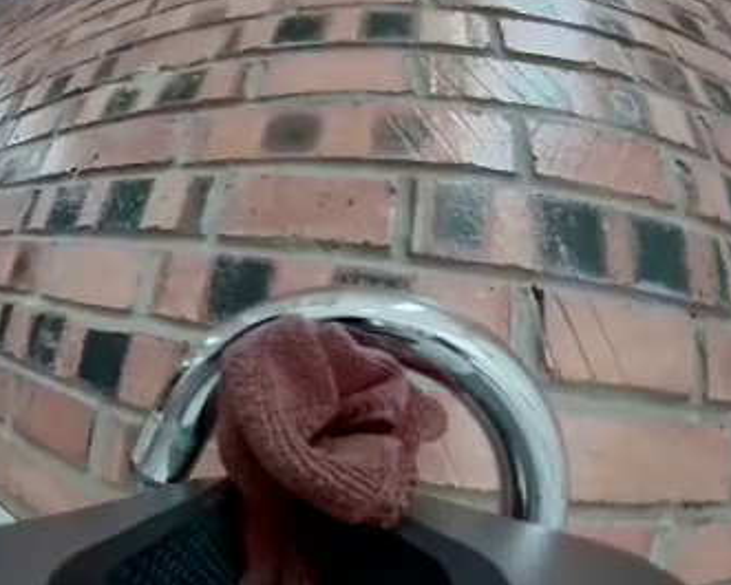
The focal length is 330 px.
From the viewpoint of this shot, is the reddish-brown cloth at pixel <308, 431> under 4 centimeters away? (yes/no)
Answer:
no
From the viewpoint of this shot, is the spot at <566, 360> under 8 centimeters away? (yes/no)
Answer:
no
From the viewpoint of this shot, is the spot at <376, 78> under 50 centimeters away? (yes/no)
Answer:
yes
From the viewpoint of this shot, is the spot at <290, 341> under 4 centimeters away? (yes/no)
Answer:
no
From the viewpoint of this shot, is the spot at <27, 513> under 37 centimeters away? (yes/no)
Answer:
yes
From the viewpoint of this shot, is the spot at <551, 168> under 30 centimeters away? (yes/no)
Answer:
yes
